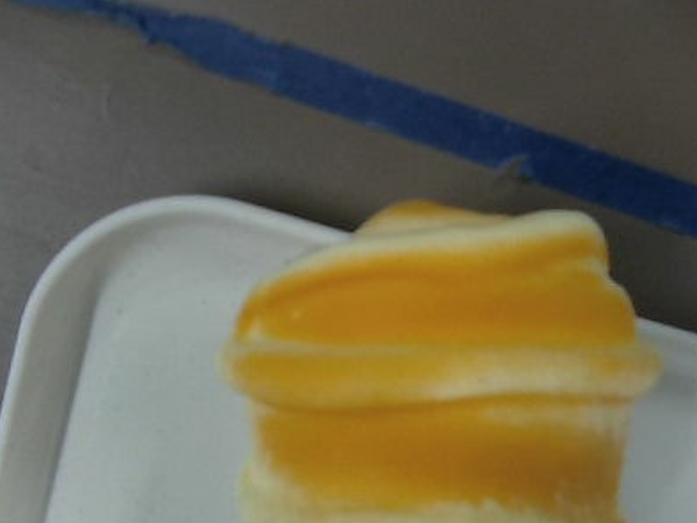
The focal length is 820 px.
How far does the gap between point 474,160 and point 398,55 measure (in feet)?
0.083

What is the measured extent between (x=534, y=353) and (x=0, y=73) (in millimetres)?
119

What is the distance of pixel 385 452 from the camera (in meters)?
0.105

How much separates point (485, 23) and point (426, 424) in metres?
0.090

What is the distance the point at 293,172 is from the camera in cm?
16.6

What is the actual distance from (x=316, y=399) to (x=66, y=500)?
9.1 centimetres

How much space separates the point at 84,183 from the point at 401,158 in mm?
64

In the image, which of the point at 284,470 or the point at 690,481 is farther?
the point at 690,481

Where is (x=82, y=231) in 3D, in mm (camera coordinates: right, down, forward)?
(-54, -6, 168)

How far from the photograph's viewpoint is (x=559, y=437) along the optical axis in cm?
10.6

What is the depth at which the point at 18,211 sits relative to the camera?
0.549ft

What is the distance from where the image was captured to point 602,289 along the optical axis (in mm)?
114

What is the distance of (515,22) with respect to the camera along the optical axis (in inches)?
6.43

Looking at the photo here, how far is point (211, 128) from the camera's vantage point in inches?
6.52

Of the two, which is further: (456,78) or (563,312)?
(456,78)

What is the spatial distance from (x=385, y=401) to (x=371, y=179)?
0.231ft

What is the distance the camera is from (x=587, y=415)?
107mm

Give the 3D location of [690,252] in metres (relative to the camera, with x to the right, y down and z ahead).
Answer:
(0.070, -0.002, 0.168)

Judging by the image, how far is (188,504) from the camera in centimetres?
17.1

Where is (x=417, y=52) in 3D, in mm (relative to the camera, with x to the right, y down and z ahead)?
(13, -41, 164)
